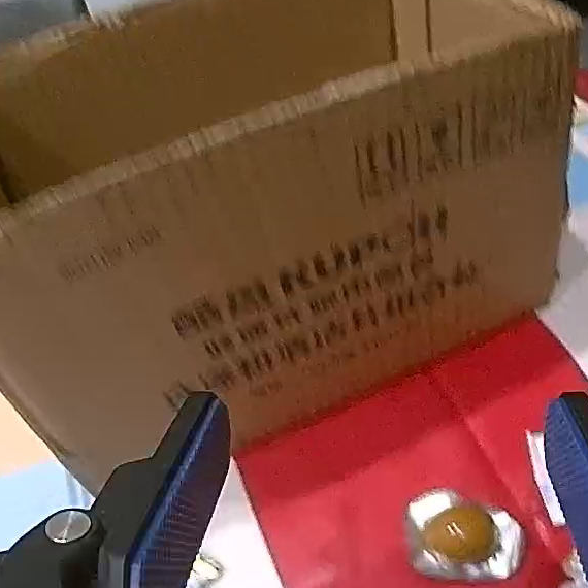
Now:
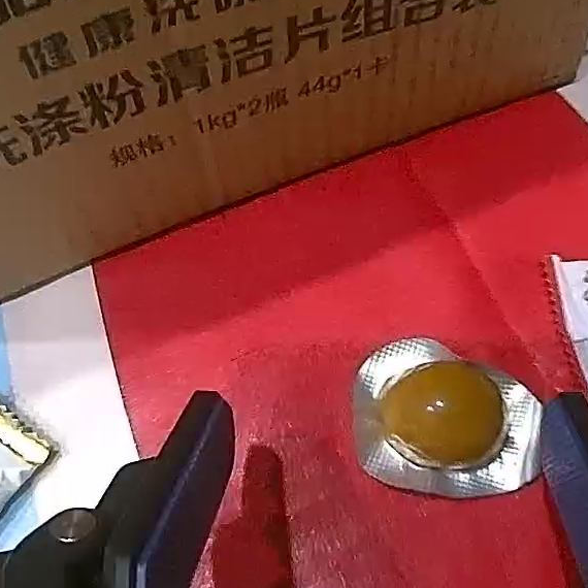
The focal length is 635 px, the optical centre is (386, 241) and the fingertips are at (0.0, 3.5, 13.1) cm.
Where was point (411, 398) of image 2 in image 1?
[440, 523]
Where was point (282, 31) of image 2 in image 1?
[350, 320]
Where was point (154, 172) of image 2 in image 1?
[276, 401]
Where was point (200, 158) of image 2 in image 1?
[304, 391]
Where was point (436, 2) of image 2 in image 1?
[440, 289]
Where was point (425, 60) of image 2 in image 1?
[438, 319]
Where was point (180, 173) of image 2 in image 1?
[291, 400]
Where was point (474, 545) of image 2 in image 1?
out of view
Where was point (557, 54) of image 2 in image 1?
[531, 293]
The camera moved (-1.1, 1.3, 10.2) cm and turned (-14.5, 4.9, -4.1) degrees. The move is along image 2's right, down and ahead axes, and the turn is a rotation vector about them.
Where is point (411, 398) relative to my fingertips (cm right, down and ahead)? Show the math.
Match in image 1: (440, 523)
Lens distortion: too large to triangulate
Depth ≈ 13.5 cm
Right of the camera = (x - centre x) × depth / focal length = (411 - 386) × 13.5 / 635 = 0.5 cm
Down from the camera = (y - centre y) × depth / focal length = (398 - 241) × 13.5 / 635 = 3.3 cm
From the fingertips = (right, down, depth) - fingertips = (0.5, 3.3, 13.5) - (0.0, 3.5, 13.1) = (0.5, -0.2, 0.4) cm
Between the fingers? yes
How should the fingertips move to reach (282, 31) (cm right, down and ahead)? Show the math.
Match in image 1: (350, 320)
Lens distortion: small
With the camera's turn undone = (350, 320) rotated by (14.5, -4.9, 4.1) degrees = (295, 154)
Shift in y = 154 - 31 = 123 px
Pixels from centre = 154 - 241 = -87 px
Depth = (focal length × move down - pixels from centre × move ahead) / shift = (635 × 1.3 - (-87) × 10.2) / 123 = (825.5 - (-887.4)) / 123 = 1712.9 / 123 = 13.9 cm
Right of the camera ≈ -2.4 cm
Down from the camera ≈ -4.8 cm
From the fingertips = (right, down, depth) - fingertips = (-2.4, -4.8, 13.9) - (0.0, 3.5, 13.1) = (-2.4, -8.3, 0.8) cm
Between the fingers? no
